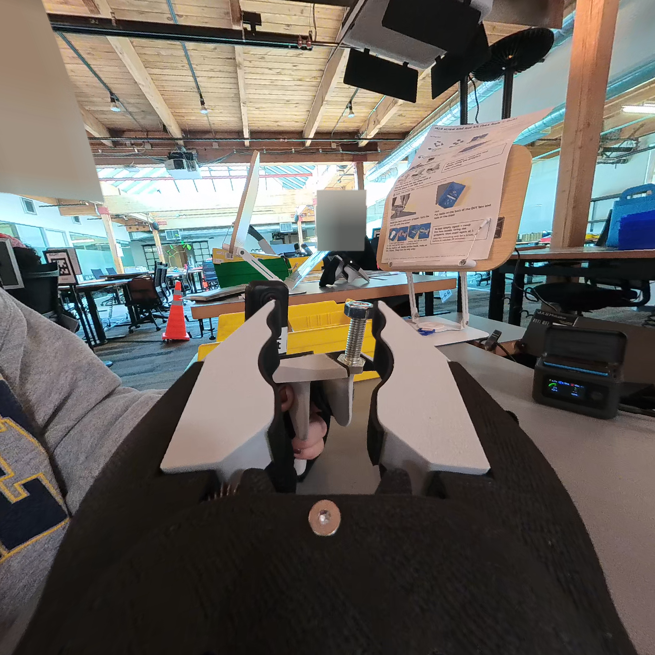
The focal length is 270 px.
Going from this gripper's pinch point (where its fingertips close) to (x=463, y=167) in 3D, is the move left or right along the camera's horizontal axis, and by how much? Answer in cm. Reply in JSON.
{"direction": "right", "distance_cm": 28.6}

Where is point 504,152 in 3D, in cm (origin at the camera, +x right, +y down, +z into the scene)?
(33.3, -32.9, 51.8)

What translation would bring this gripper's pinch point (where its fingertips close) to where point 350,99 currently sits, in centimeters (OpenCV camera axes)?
(38.2, -383.0, 447.0)

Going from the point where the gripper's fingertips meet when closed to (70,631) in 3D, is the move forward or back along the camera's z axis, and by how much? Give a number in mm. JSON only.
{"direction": "back", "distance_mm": 114}

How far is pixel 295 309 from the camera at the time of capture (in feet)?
1.93

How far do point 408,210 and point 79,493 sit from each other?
75.0 centimetres

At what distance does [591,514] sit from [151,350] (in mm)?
3625

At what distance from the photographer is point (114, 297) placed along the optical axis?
187.43 inches

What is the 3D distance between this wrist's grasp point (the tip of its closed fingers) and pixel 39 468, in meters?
0.29

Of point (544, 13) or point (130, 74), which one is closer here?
point (544, 13)

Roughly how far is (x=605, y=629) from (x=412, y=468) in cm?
3.4

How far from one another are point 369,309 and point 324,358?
0.145 ft

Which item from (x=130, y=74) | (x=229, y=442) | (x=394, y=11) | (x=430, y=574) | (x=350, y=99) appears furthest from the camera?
(x=350, y=99)

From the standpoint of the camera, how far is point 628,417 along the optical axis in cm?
30.9

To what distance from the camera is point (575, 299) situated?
200.9cm

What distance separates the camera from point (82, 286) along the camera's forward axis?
10.824 feet

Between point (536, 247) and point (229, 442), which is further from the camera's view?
point (536, 247)

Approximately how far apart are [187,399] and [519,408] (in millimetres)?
393

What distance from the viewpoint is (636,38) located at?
266.0cm

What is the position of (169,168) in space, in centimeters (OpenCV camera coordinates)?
(-285.7, -286.3, 495.5)

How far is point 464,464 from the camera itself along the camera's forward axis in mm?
63

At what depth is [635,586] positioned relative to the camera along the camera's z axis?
16.3 centimetres

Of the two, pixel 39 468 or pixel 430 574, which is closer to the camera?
pixel 430 574

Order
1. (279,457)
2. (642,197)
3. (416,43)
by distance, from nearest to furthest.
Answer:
(279,457) < (416,43) < (642,197)

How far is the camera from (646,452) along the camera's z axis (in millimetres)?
259

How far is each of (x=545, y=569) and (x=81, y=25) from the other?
430.8 centimetres

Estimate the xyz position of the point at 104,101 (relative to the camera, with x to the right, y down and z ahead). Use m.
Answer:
(-3.236, -3.285, 3.995)
